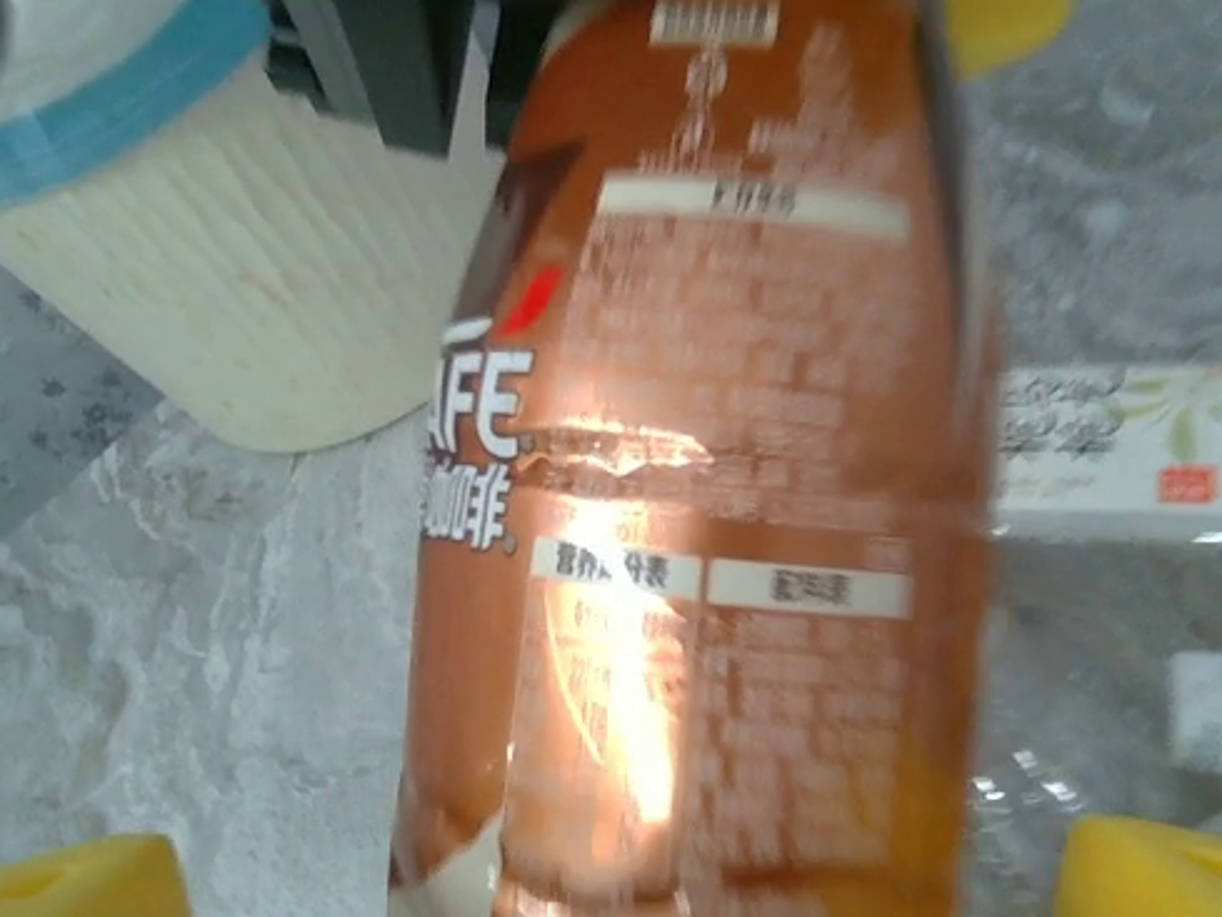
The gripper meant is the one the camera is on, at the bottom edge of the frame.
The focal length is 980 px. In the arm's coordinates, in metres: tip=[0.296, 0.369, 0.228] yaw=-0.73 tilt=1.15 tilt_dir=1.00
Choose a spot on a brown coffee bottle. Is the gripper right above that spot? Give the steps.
Brown coffee bottle: pixel (705, 553)
Where the gripper would land: (621, 872)
Gap right in the picture ≈ 0.017 m
Gap up in the picture ≈ 0.017 m
Picture right, in the arm's axes = (cos(yaw), sin(yaw)) = (cos(-0.73), sin(-0.73)) = (0.745, -0.667)
Picture up, in the arm's axes = (-sin(yaw), cos(yaw)) = (0.667, 0.745)
Move = gap right × picture right + gap up × picture up = 0.017 × (0.745, -0.667) + 0.017 × (0.667, 0.745) = (0.024, 0.001) m
Goal = tip + move = (0.296, 0.369) + (0.024, 0.001) = (0.320, 0.370) m
Distance to move = √(0.024² + 0.001²) = 0.024 m
Lined up (within 0.02 m)? 0.024 ≥ 0.02, so no
